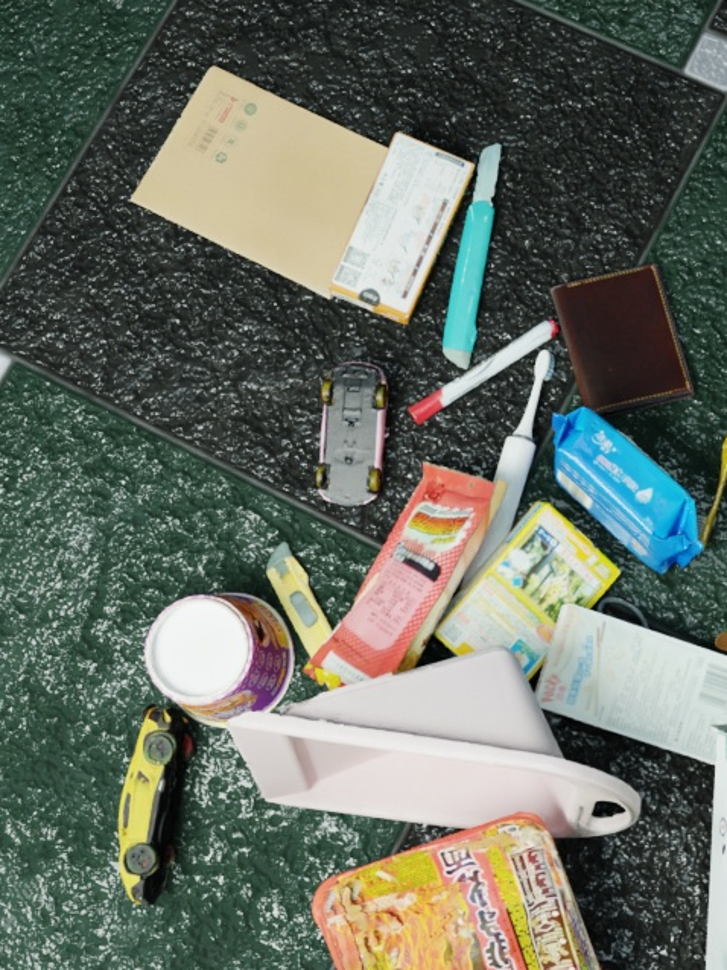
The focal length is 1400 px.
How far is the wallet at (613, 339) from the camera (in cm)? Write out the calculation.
Opposite edges: (602, 275), (641, 406)
Real size ≈ 11.6 cm
Size in the image = √((641 − 602)² + (406 − 275)²) = 137 px
Distance = focal length × real size / size in the image = 1400 × 11.6 / 137 = 118.5 cm
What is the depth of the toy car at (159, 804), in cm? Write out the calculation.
Opposite edges: (171, 707), (134, 904)
Real size ≈ 15.9 cm
Size in the image = √((171 − 134)² + (904 − 707)²) = 200 px
Distance = focal length × real size / size in the image = 1400 × 15.9 / 200 = 111.3 cm
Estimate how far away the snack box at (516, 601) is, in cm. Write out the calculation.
Opposite edges: (569, 519), (452, 654)
Real size ≈ 14.3 cm
Size in the image = √((569 − 452)² + (654 − 519)²) = 179 px
Distance = focal length × real size / size in the image = 1400 × 14.3 / 179 = 111.8 cm
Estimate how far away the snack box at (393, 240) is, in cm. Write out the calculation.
Opposite edges: (435, 147), (365, 309)
Real size ≈ 15.3 cm
Size in the image = √((435 − 365)² + (309 − 147)²) = 176 px
Distance = focal length × real size / size in the image = 1400 × 15.3 / 176 = 121.7 cm
